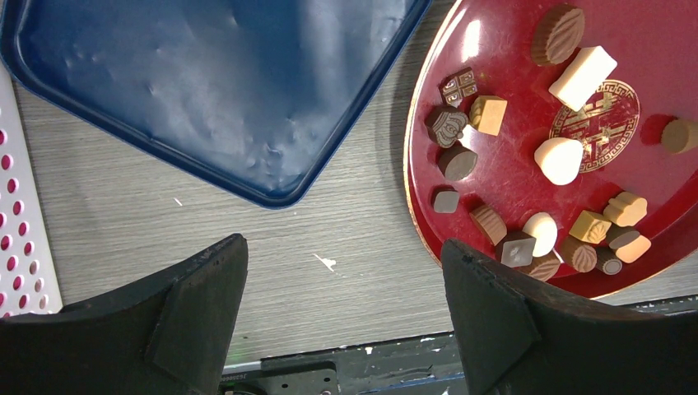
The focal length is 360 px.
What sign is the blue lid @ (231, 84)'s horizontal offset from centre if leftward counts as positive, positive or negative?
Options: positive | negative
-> positive
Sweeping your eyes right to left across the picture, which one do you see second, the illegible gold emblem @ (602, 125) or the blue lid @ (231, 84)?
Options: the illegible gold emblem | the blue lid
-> the blue lid
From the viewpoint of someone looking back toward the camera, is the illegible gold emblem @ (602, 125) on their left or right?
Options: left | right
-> left
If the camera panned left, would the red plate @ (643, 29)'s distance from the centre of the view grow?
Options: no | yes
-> yes
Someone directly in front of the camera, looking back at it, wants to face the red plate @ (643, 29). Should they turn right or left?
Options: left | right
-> left
